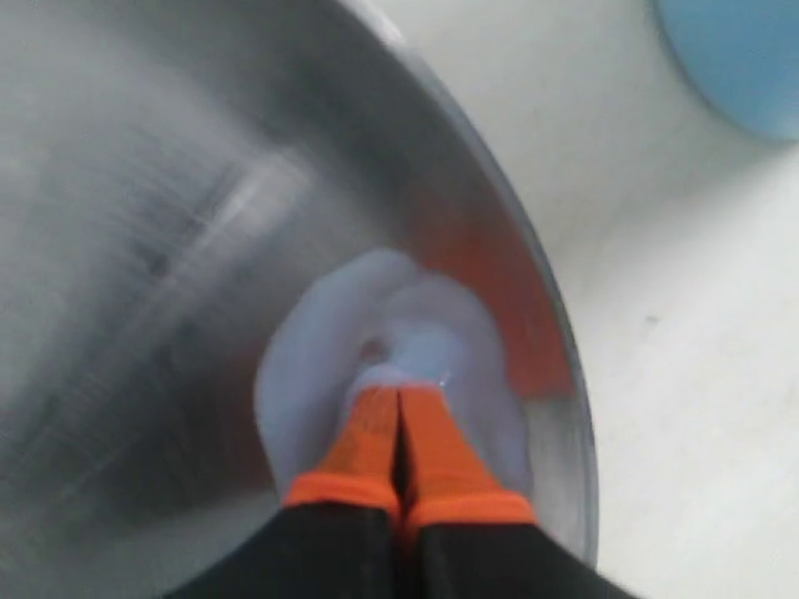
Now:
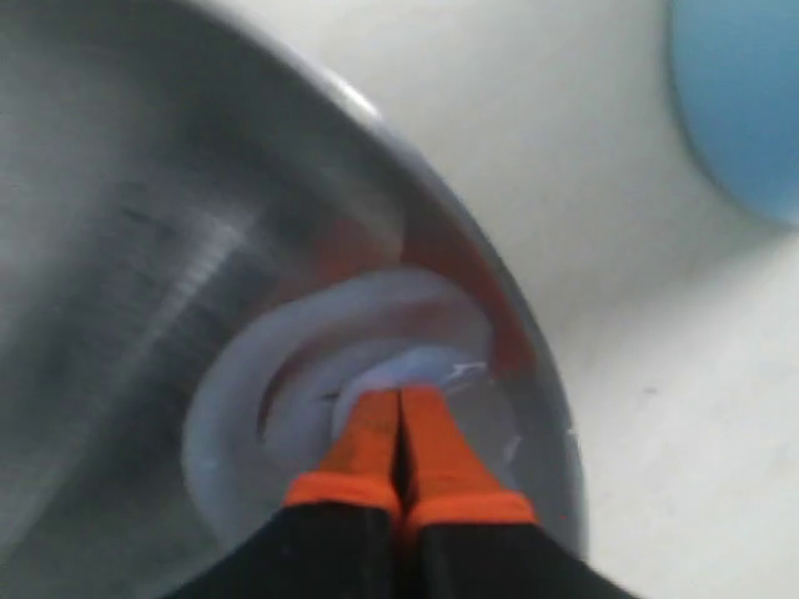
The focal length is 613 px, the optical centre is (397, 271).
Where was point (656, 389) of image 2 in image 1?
[658, 318]
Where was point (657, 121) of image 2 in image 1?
[632, 46]
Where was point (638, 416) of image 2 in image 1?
[643, 345]
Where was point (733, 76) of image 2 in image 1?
out of view
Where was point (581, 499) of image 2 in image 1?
[592, 432]
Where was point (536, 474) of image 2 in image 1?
[544, 404]
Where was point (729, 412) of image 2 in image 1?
[736, 344]
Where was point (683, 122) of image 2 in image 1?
[658, 48]
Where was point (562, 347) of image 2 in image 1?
[559, 271]
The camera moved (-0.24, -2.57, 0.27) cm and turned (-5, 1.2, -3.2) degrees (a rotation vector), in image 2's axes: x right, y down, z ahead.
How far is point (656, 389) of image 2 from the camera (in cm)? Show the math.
In image 1: (658, 318)
Lens distortion: small
With the camera's turn undone = (658, 318) rotated by (5, -1.2, 3.2) degrees = (640, 278)
Parallax in y = 278 − 389 = -111 px
Pixels from centre = 278 − 271 = 7 px
Depth = (focal length × move down − pixels from centre × move ahead) ÷ parallax = (613 × (-2.57) − 7 × 0.27) ÷ (-111) = (-1575.41 − 1.89) ÷ (-111) = -1577.3 ÷ (-111) = 14.2 cm
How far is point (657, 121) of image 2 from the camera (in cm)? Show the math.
In image 1: (632, 46)
Lens distortion: small
With the camera's turn undone = (632, 46) rotated by (5, -1.2, 3.2) degrees = (640, -1)
Parallax in y = -1 − 121 = -122 px
Pixels from centre = -1 − 271 = -272 px
Depth = (focal length × move down − pixels from centre × move ahead) ÷ parallax = (613 × (-2.57) − (-272) × 0.27) ÷ (-122) = (-1575.41 − (-73.44)) ÷ (-122) = -1501.97 ÷ (-122) = 12.3 cm
